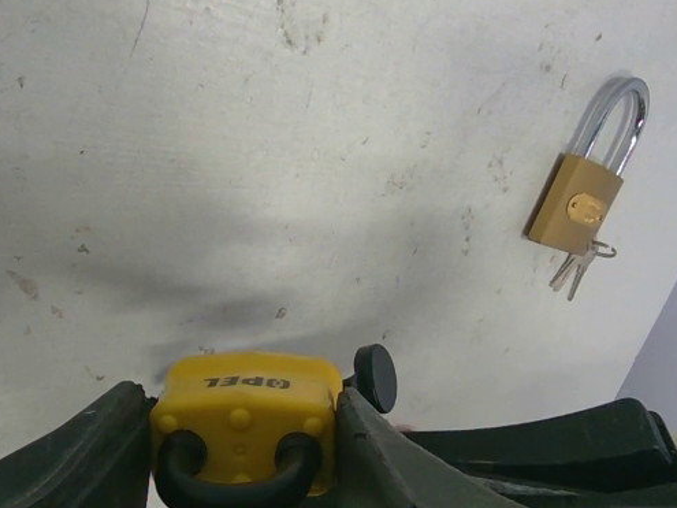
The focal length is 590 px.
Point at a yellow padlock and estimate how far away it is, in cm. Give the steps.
Position in the image: (584, 185)
Edge pixels: (555, 247), (633, 77)
Apparent size = √((633 − 555)² + (247 − 77)²) = 187 px
Physical size ≈ 9.9 cm
Depth = focal length × physical size ÷ apparent size = 590 × 9.9 ÷ 187 = 31.2 cm
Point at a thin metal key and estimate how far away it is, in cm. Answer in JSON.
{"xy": [607, 254], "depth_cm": 40.6}
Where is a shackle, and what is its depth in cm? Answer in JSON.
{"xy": [624, 88], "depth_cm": 32.0}
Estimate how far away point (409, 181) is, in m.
0.26
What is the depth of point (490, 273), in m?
0.34
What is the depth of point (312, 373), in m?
0.14
